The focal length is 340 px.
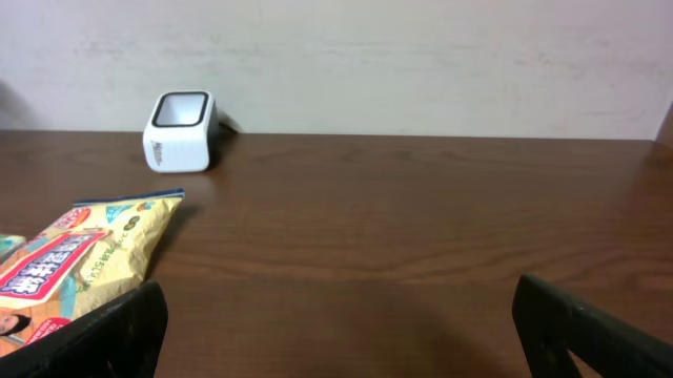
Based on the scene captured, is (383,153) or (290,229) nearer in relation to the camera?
(290,229)

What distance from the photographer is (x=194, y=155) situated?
48.0 centimetres

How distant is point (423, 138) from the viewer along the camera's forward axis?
60.6cm

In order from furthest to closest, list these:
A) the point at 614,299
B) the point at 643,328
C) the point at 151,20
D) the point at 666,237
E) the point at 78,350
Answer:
the point at 151,20 → the point at 666,237 → the point at 614,299 → the point at 643,328 → the point at 78,350

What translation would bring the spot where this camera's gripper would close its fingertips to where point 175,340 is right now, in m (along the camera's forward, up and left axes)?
(0.174, -0.087, 0.125)

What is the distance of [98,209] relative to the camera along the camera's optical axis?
354mm

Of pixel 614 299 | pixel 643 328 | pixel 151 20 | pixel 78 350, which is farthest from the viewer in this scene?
pixel 151 20

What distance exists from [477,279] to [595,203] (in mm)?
239

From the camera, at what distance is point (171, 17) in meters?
0.526

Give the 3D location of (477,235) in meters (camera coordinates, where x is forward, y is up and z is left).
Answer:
(0.378, -0.054, -0.161)

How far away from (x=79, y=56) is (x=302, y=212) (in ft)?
1.581

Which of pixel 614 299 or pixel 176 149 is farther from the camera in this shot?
pixel 176 149

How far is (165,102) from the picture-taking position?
1.687 feet

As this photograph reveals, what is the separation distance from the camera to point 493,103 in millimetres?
581

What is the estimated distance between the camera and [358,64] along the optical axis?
0.555 meters

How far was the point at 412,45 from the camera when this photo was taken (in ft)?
1.761

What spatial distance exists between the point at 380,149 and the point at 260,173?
20.2 centimetres

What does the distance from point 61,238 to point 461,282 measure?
1.236 ft

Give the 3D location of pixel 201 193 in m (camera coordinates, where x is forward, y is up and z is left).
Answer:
(0.453, -0.008, 0.176)

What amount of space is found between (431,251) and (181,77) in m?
0.492

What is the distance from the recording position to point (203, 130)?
47.4 cm

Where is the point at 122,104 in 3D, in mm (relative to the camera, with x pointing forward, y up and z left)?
(605, 149, 377)

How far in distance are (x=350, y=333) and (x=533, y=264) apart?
20.2cm

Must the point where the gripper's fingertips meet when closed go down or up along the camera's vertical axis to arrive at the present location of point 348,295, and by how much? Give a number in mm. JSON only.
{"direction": "down", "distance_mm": 63}

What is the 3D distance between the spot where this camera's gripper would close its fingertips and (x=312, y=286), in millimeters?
230

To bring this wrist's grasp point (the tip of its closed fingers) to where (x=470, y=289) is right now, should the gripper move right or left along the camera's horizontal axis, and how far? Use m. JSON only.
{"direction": "right", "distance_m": 0.127}
